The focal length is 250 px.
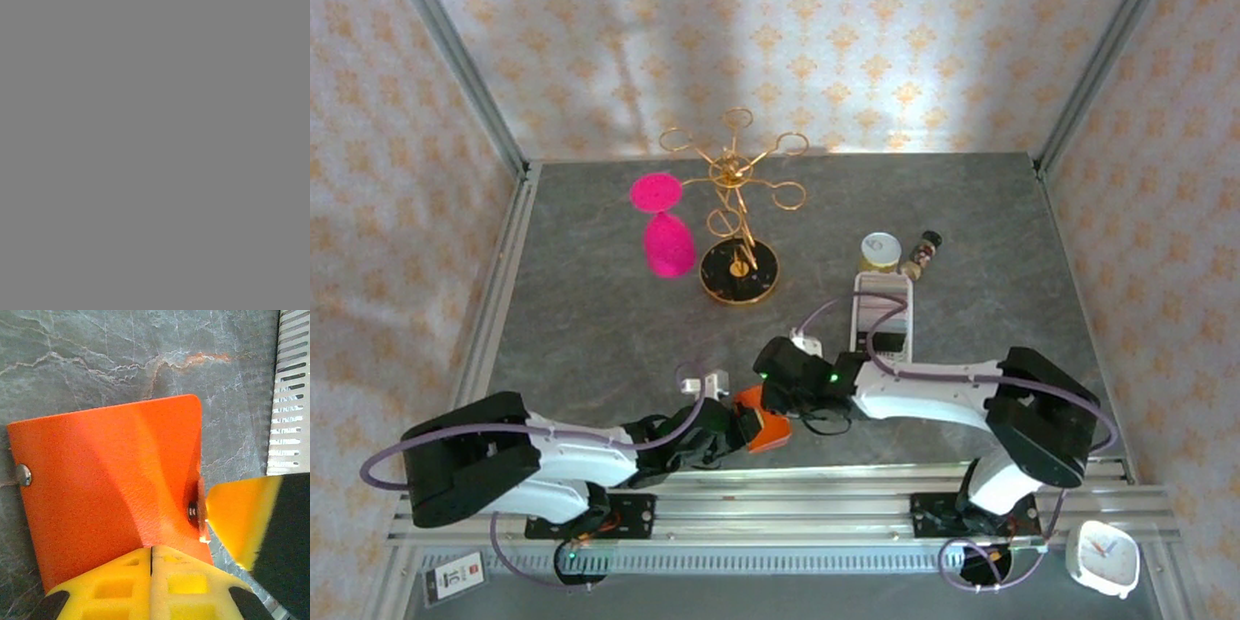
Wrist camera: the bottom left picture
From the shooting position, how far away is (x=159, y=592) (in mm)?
61

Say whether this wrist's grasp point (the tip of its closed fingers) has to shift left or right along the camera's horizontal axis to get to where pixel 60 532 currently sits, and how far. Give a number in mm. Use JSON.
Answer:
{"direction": "left", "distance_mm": 27}

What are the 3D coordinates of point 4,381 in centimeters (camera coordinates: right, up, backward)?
(-4.3, 2.3, -7.1)

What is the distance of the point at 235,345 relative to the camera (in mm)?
178

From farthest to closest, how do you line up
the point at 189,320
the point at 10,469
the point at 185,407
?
1. the point at 189,320
2. the point at 185,407
3. the point at 10,469

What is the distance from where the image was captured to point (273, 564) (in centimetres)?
8.1

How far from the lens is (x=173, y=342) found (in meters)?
0.127

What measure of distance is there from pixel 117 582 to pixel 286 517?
56mm

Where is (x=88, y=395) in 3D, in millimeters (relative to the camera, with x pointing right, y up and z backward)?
(-24, 25, -91)

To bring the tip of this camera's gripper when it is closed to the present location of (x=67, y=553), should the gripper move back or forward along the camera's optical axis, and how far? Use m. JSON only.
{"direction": "back", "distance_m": 0.021}

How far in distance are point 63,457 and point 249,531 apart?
2.60 inches

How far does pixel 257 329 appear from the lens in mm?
208

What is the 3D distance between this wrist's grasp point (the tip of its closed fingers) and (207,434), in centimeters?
8.5

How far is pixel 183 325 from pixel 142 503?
0.099 m

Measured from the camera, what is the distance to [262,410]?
0.714 feet

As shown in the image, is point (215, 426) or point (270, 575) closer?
point (270, 575)

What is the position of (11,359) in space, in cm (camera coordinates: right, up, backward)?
(-4.1, 3.0, -7.2)

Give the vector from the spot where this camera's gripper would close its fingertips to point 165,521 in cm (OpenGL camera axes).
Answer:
(0.4, 1.3, -0.3)

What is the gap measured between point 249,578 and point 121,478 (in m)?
0.169

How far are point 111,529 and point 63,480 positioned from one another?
0.074ft

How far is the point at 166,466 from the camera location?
9.5cm

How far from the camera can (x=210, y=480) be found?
0.510ft

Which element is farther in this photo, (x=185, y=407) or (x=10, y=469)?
(x=185, y=407)

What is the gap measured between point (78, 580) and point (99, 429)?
42mm

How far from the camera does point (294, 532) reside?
0.259ft

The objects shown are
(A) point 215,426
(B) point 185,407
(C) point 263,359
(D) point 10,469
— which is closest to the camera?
(D) point 10,469

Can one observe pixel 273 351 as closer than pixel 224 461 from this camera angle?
No
